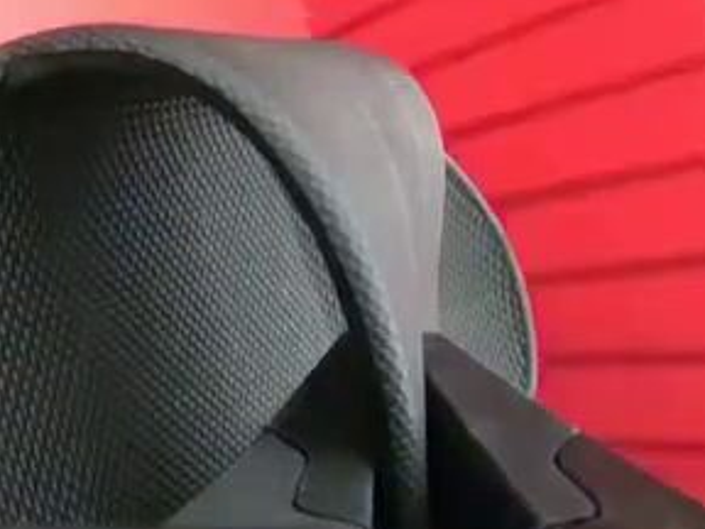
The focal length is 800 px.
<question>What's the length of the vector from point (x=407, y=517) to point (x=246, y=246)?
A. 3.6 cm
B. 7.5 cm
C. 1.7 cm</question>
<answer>B.</answer>
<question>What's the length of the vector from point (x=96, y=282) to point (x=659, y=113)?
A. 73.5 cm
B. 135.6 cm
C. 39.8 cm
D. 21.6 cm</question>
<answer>D.</answer>
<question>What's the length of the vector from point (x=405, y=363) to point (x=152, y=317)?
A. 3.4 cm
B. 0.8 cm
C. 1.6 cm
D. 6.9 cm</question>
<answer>D.</answer>
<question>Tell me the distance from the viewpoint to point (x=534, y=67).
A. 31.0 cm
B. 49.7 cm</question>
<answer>A.</answer>
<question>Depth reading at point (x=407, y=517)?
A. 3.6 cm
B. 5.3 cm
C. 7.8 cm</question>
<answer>C.</answer>
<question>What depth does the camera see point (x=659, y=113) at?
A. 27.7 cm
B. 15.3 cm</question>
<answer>A.</answer>
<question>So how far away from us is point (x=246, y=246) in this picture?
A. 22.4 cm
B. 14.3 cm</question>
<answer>B.</answer>
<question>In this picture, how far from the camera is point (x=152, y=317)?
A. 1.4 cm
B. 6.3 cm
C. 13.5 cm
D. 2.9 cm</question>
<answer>C.</answer>
